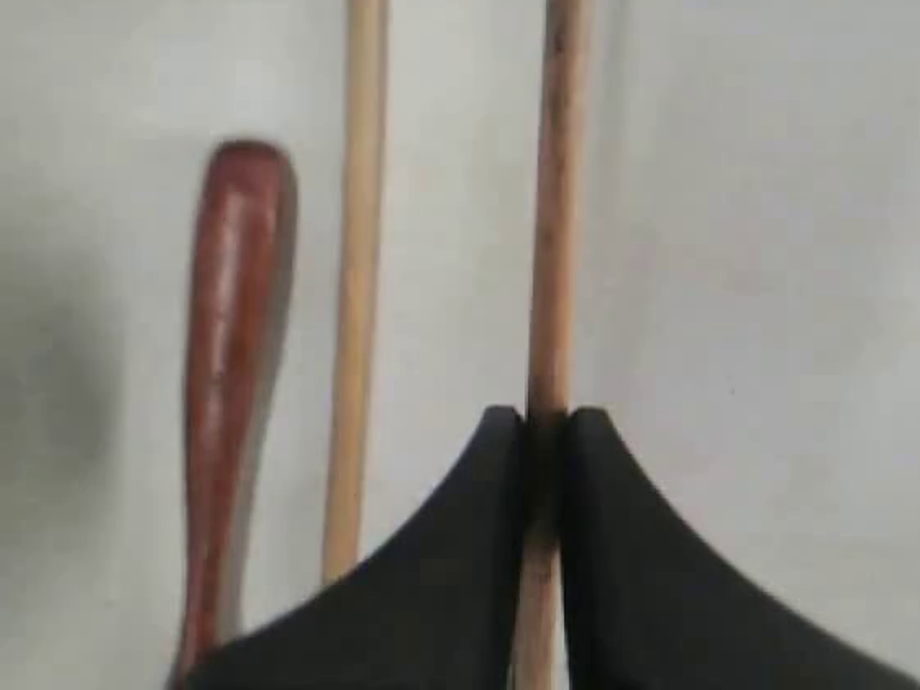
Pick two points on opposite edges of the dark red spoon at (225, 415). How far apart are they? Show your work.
Real size ≈ 1.7 cm
Endpoints: (184, 412), (265, 418)
Apparent size = √((265 − 184)² + (418 − 412)²) = 81 px
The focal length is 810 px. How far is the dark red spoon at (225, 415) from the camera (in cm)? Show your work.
Distance from the camera = focal length × real size / apparent size = 810 × 1.7 / 81 = 17.0 cm
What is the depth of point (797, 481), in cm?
17.8
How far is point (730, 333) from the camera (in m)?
0.17
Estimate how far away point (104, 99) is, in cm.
15.4
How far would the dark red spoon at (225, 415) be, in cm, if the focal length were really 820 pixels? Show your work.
Distance from the camera = focal length × real size / apparent size = 820 × 1.7 / 81 = 17.2 cm
